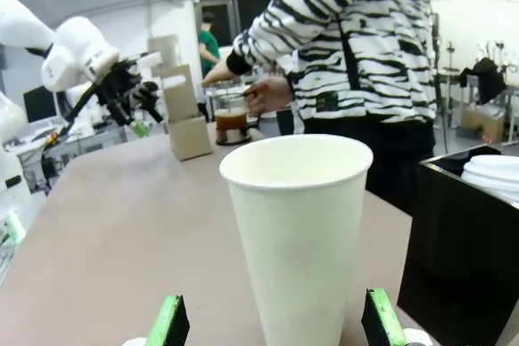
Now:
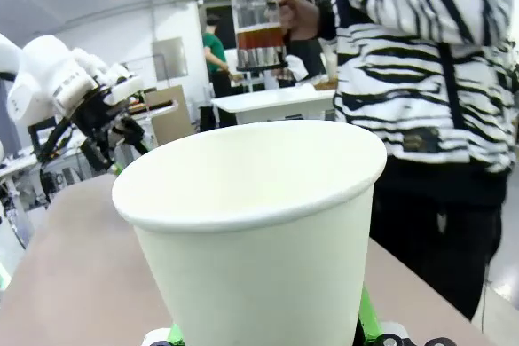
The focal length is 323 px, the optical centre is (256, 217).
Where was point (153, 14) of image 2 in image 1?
[150, 11]
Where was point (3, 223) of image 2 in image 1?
[22, 182]
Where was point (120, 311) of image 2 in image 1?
[140, 223]
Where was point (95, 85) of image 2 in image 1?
[120, 59]
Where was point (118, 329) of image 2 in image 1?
[139, 232]
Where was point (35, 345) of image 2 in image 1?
[64, 251]
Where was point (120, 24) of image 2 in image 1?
[117, 20]
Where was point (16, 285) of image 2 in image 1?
[41, 220]
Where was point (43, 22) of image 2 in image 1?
[42, 16]
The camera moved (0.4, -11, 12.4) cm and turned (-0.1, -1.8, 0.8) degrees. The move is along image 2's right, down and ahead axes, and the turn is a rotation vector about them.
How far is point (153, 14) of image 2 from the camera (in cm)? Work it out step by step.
Same point in image 1: (150, 11)
Lens distortion: too large to triangulate
Estimated depth ≈ 481.8 cm
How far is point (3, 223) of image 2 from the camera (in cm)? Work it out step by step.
Same point in image 1: (22, 182)
Lens distortion: too large to triangulate
Estimated depth ≈ 66.2 cm
